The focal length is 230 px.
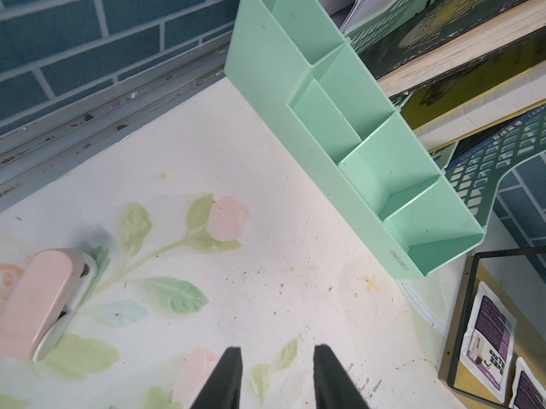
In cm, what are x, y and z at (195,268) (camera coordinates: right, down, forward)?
(-7.1, 5.5, 20.9)

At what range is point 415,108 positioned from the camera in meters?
0.316

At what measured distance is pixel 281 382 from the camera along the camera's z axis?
20.8cm

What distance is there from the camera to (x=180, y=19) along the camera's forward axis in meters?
0.284

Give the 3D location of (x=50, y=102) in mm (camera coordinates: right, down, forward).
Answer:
(-215, -92, 233)

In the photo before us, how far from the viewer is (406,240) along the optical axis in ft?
1.038

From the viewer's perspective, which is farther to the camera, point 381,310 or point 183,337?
point 381,310

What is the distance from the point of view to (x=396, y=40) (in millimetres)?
302

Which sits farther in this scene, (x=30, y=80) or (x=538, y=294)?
(x=538, y=294)

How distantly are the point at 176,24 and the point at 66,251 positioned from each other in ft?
0.869

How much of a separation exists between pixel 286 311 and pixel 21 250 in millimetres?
219

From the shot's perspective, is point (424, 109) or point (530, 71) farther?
point (424, 109)

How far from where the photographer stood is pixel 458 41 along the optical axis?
0.679ft

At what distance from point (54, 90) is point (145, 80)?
8.7 centimetres

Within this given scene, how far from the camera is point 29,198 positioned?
0.179 metres

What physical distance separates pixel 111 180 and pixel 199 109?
110 millimetres

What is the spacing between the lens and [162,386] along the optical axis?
174 millimetres

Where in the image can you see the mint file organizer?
(365, 148)
